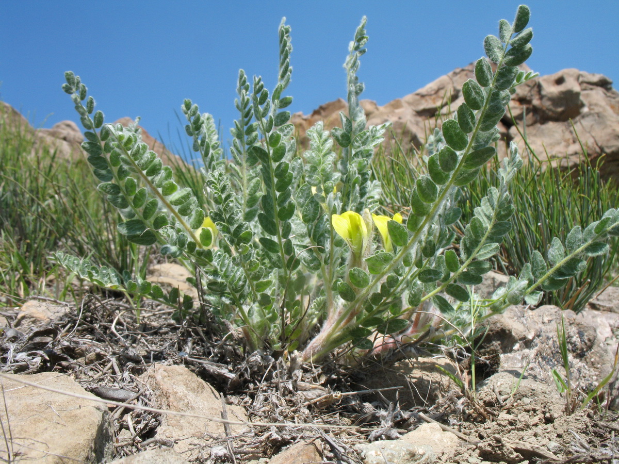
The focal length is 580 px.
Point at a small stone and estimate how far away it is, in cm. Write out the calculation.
Location: (39, 313)
Edges: (17, 316), (68, 308)
Size in pixels = sqrt((68 - 17)^2 + (316 - 308)^2) = 52 px
Real size ≈ 3.5 cm
Distance = focal length * real size / size in pixels = 580 * 3.5 / 52 = 39.0 cm
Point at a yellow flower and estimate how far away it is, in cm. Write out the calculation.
Location: (353, 230)
Edges: (343, 213), (364, 252)
Size in pixels = sqrt((364 - 343)^2 + (252 - 213)^2) = 44 px
Real size ≈ 2.4 cm
Distance = focal length * real size / size in pixels = 580 * 2.4 / 44 = 31.6 cm
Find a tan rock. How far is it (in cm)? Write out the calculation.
Location: (412, 381)
Edges: (359, 386), (451, 380)
Size in pixels = sqrt((451 - 359)^2 + (386 - 380)^2) = 92 px
Real size ≈ 5.3 cm
Distance = focal length * real size / size in pixels = 580 * 5.3 / 92 = 33.4 cm
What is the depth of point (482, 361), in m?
0.359
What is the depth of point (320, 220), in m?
0.322
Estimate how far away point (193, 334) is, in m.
0.363
